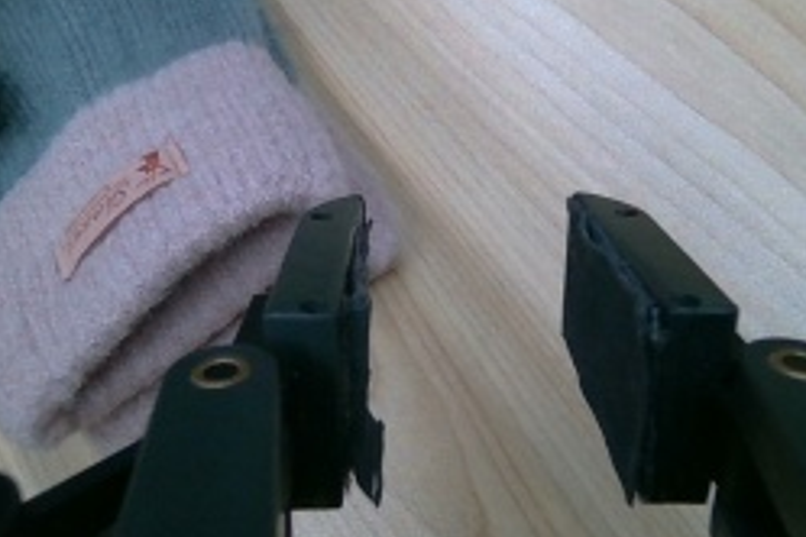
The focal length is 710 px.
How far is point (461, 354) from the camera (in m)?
0.151
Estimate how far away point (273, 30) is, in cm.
18.6
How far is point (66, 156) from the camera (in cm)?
14.8
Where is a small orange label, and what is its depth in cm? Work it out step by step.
Location: (160, 163)
Endpoints: (58, 257), (179, 149)
Apparent size = √((179 − 58)² + (257 − 149)²) = 162 px
Physical size ≈ 3.2 cm
Distance = focal length × physical size ÷ apparent size = 710 × 3.2 ÷ 162 = 14.0 cm
